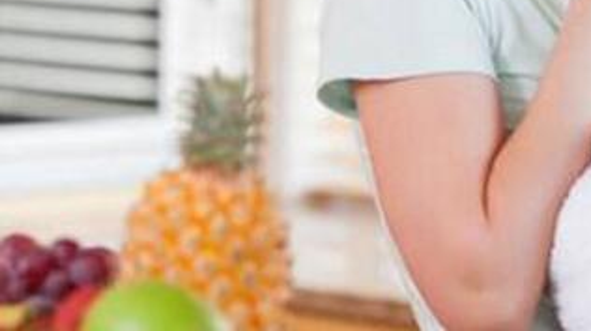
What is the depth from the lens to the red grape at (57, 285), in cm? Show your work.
Edge pixels: (40, 298), (66, 273)
Physical span across the view ≈ 2.7 cm
Apparent span = √((66 − 40)² + (298 − 273)²) = 36 px
Focal length ≈ 3420 px
Distance = focal length × physical span ÷ apparent span = 3420 × 2.7 ÷ 36 = 256.5 cm
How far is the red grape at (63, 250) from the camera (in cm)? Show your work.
Edge pixels: (53, 259), (77, 241)
Physical span across the view ≈ 2.3 cm
Apparent span = √((77 − 53)² + (259 − 241)²) = 30 px
Distance = focal length × physical span ÷ apparent span = 3420 × 2.3 ÷ 30 = 262.2 cm
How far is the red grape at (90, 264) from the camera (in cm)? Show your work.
Edge pixels: (65, 267), (114, 267)
Physical span across the view ≈ 3.7 cm
Apparent span = 114 − 65 = 49 px
Distance = focal length × physical span ÷ apparent span = 3420 × 3.7 ÷ 49 = 258.2 cm
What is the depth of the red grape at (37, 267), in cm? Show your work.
Edge pixels: (48, 249), (22, 287)
Physical span across the view ≈ 3.5 cm
Apparent span = √((48 − 22)² + (287 − 249)²) = 46 px
Distance = focal length × physical span ÷ apparent span = 3420 × 3.5 ÷ 46 = 260.2 cm
